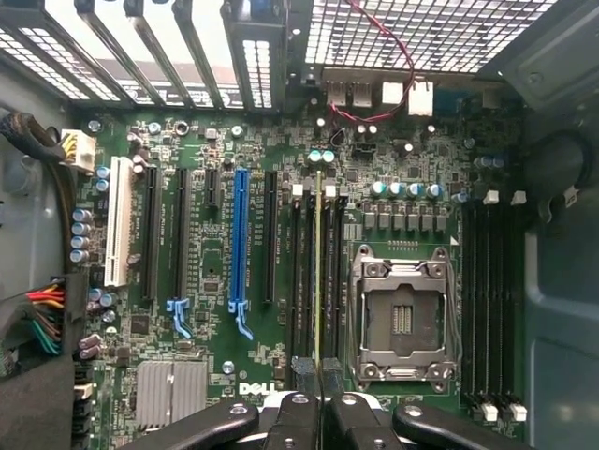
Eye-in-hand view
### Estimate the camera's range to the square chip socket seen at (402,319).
About 10.3 inches from the camera.

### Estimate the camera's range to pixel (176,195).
About 10.0 inches from the camera.

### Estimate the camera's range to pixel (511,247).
About 10.6 inches from the camera.

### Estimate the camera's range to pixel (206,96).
About 9.5 inches from the camera.

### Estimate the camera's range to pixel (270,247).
About 10.1 inches from the camera.

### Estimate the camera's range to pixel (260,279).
About 10.2 inches from the camera.

